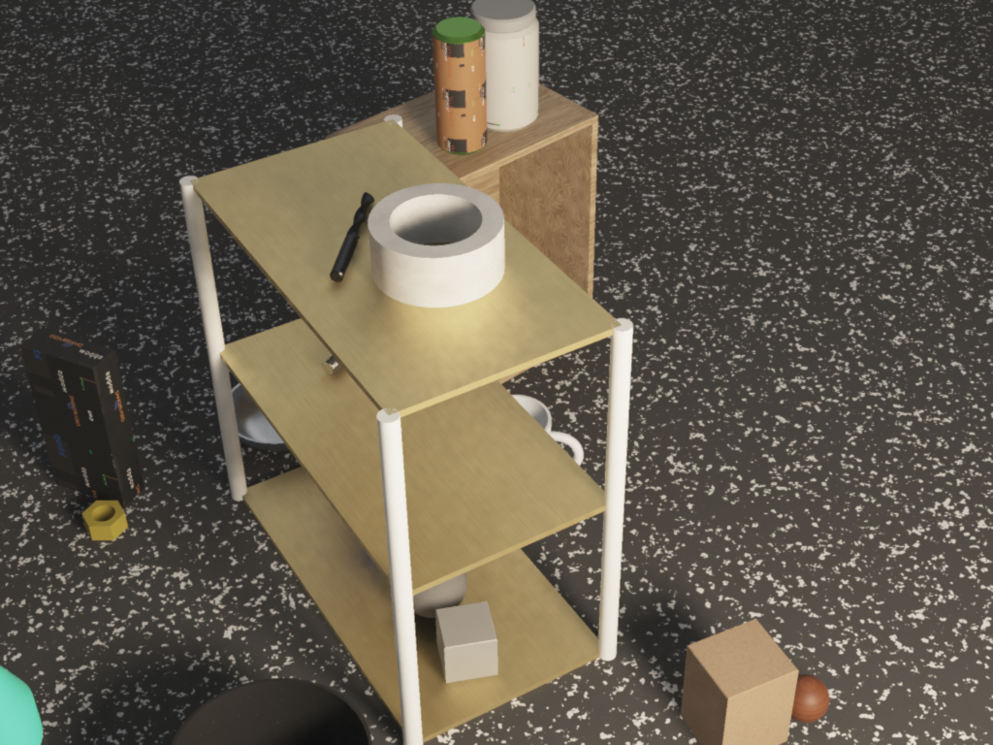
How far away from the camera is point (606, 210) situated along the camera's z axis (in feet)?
6.81

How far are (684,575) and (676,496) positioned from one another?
11.6 cm

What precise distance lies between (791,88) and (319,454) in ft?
3.98

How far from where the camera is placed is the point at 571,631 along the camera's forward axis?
1.49 m

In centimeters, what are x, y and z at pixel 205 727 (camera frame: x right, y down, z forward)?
(-24.9, 30.2, 132.4)

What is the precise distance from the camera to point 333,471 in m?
1.39

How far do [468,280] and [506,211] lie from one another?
64.7 centimetres

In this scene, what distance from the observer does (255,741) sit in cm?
137.3

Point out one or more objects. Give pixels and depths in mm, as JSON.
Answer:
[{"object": "block", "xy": [466, 641], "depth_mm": 1416}, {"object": "box", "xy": [738, 688], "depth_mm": 1317}]

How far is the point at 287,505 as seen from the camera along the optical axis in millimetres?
1630

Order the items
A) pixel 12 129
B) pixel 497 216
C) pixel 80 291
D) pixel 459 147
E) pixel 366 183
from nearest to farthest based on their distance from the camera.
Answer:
pixel 497 216
pixel 366 183
pixel 459 147
pixel 80 291
pixel 12 129

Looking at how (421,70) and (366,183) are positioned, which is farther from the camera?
(421,70)

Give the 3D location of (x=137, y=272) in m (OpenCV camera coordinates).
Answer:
(-0.458, -0.128, 1.979)

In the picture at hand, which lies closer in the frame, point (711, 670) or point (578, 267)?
point (711, 670)

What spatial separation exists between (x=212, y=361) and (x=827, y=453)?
668 millimetres

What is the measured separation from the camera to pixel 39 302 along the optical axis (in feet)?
6.34

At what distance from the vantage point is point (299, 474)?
1668 mm

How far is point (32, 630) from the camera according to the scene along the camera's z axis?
1.51 metres
